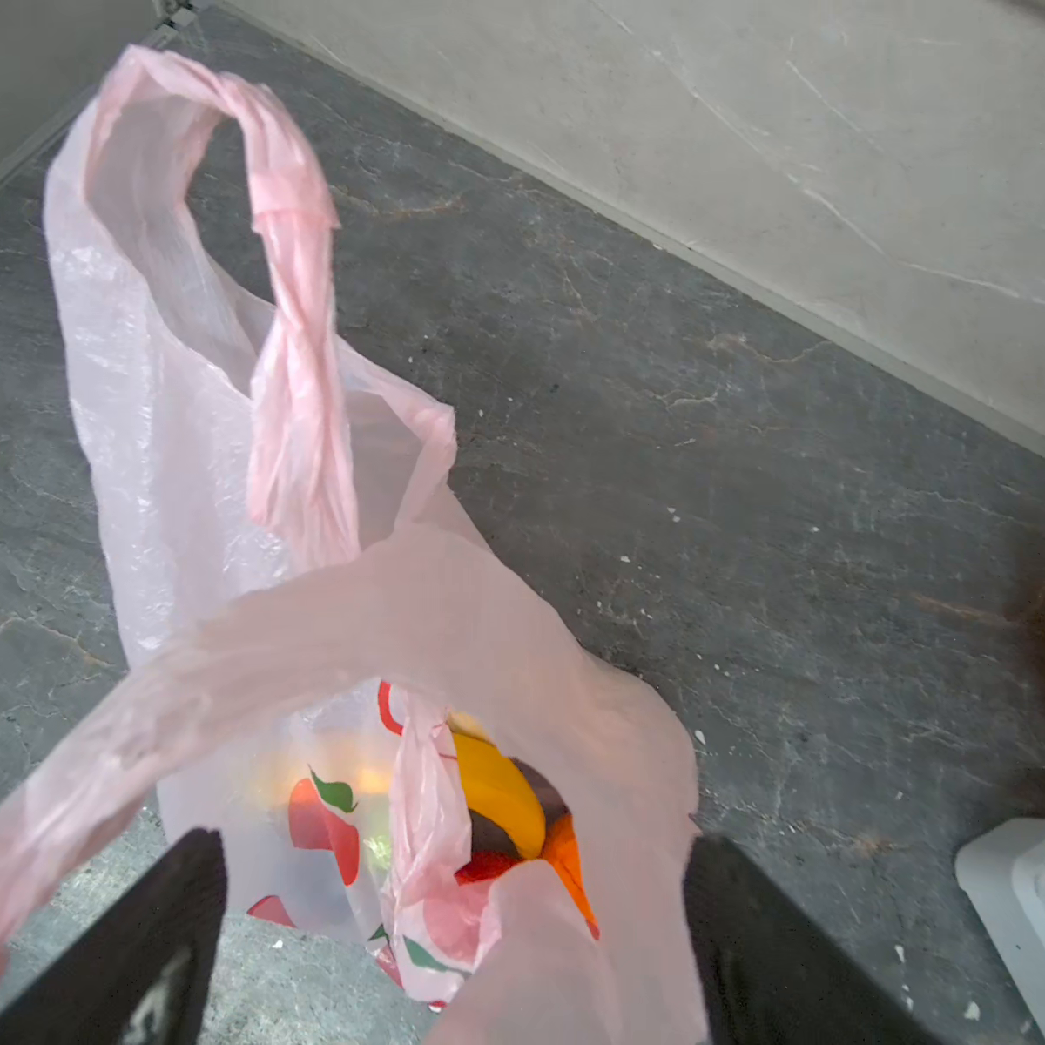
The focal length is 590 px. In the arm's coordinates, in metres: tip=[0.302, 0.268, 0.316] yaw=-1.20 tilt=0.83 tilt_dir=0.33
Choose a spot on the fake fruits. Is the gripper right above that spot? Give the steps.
Fake fruits: pixel (495, 795)
Spot straight below the gripper: (427, 785)
Gap right in the picture ~ 0.036 m
Gap up in the picture ~ -0.003 m
Picture right, in the arm's axes = (cos(yaw), sin(yaw)) = (cos(-1.20), sin(-1.20)) = (0.362, -0.932)
Picture up, in the arm's axes = (-sin(yaw), cos(yaw)) = (0.932, 0.362)
Move = gap right * picture right + gap up * picture up = 0.036 * (0.362, -0.932) + (-0.003) * (0.932, 0.362) = (0.010, -0.035) m
New position = tip + move = (0.302, 0.268) + (0.010, -0.035) = (0.312, 0.233) m
Distance to move = sqrt(0.010**2 + (-0.035)**2) = 0.036 m
Lined up (within 0.02 m)? 0.036 >= 0.02, so no
